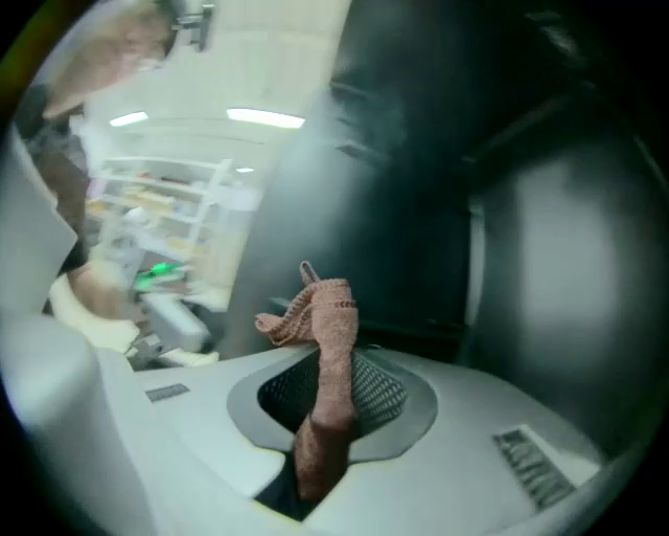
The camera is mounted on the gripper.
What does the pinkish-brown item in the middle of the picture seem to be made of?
It seems to be made of a soft knitted or woven fabric.
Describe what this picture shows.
A fisheye view shows a pinkish-brown cloth draped through an opening in a pale device, with a dark surface behind it and a blurry room with shelves and a person to the left.
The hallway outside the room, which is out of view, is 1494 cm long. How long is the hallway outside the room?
1494 cm
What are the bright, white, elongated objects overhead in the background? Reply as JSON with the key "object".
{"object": "ceiling lights"}
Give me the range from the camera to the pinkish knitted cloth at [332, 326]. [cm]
9.9
